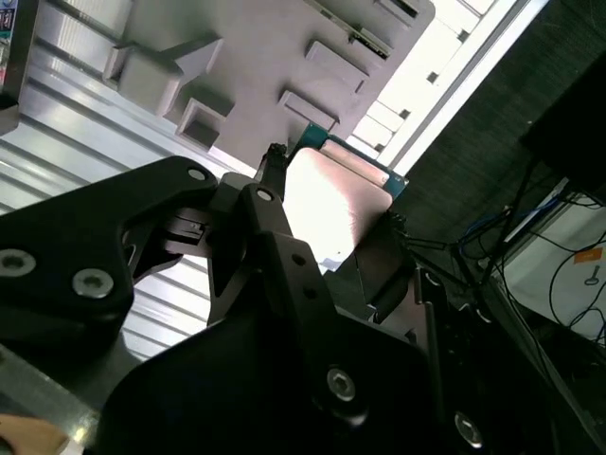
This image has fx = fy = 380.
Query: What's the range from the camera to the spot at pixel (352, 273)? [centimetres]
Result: 149.7
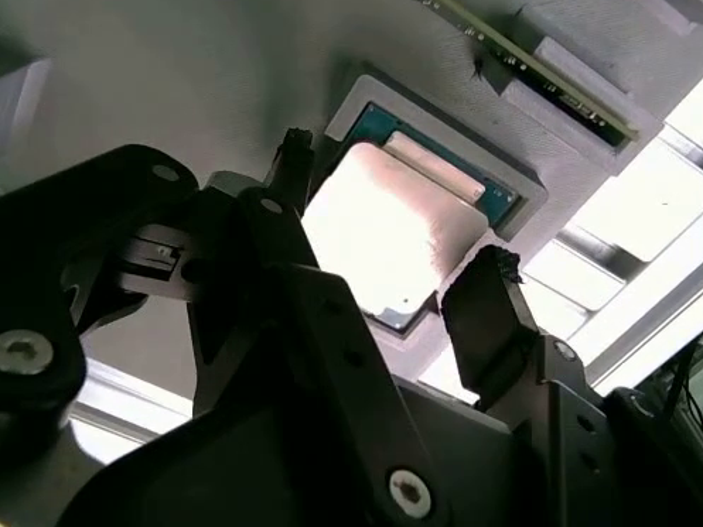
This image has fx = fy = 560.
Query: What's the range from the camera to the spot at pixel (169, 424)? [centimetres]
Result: 22.3
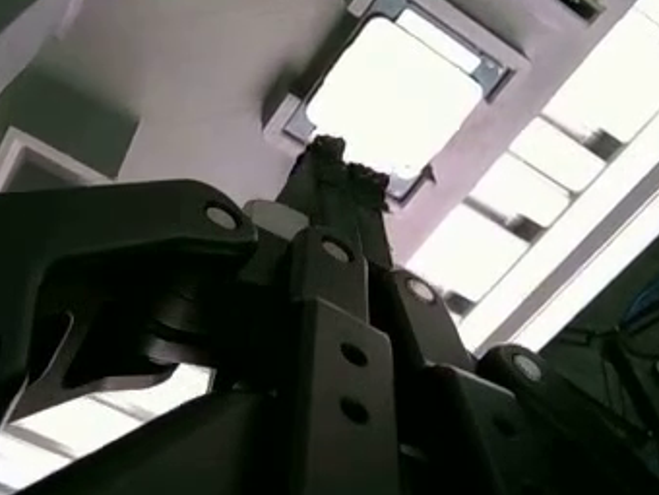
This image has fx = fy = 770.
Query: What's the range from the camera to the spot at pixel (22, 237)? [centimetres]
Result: 8.8
